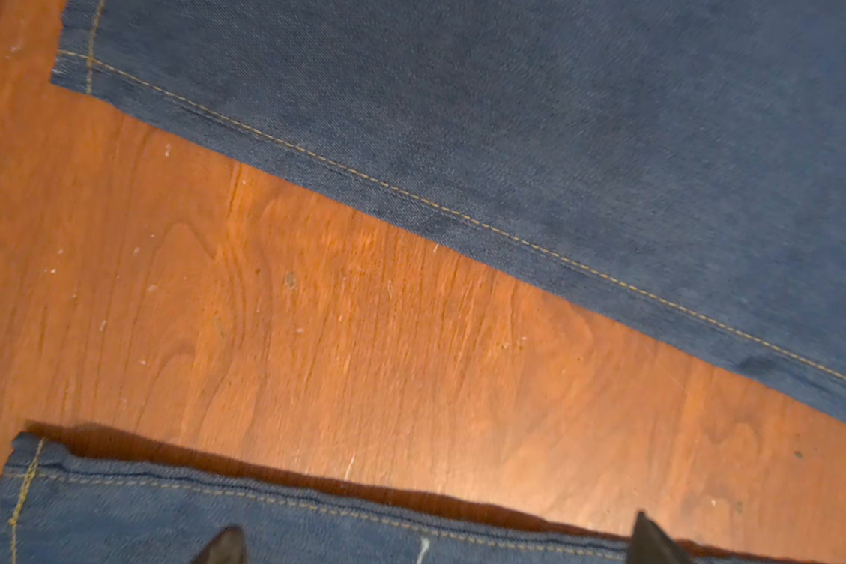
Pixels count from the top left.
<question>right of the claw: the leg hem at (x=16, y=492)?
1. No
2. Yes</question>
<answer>1. No</answer>
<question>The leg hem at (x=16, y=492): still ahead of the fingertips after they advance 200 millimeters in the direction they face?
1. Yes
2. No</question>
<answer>2. No</answer>
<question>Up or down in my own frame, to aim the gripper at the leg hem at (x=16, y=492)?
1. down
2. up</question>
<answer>1. down</answer>
